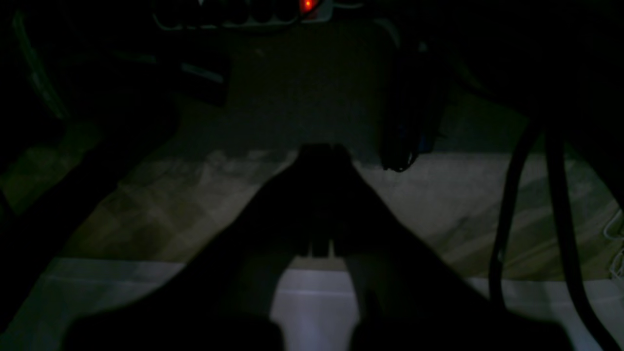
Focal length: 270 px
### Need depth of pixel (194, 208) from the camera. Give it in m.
~0.926 meters

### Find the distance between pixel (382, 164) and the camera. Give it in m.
~0.727 meters

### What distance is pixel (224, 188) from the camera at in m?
~0.854 meters

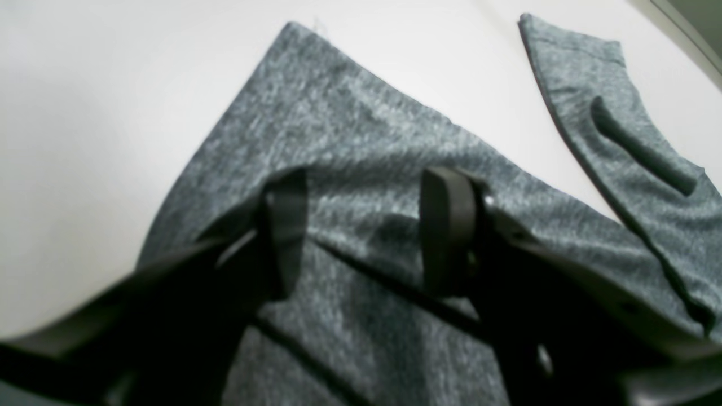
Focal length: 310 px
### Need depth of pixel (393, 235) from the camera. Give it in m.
~0.129 meters

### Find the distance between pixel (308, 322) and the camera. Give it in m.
~0.116 meters

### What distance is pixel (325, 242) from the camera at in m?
~0.123 meters

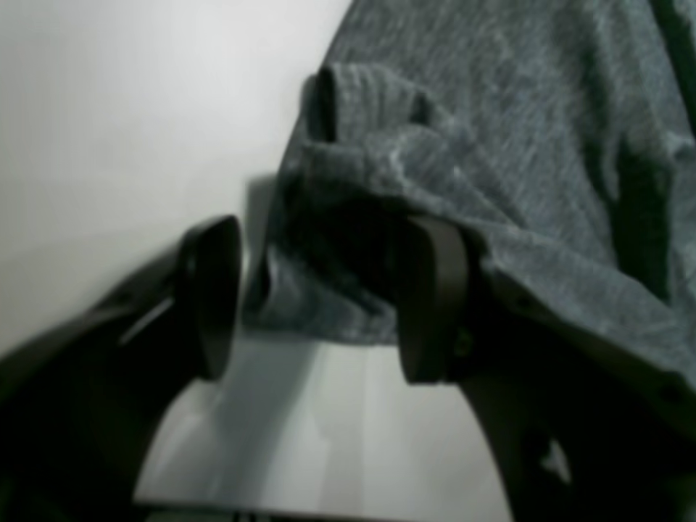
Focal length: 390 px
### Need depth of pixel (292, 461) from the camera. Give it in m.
~0.137 meters

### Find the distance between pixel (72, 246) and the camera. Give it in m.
~0.092 meters

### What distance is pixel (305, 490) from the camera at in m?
~0.142 meters

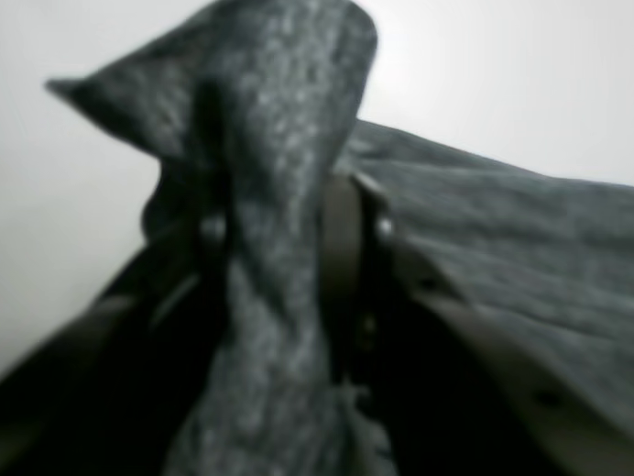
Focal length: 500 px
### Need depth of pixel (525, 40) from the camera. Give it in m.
~0.262 meters

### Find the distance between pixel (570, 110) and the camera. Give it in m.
~0.259 meters

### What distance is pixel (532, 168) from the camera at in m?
~0.249 meters

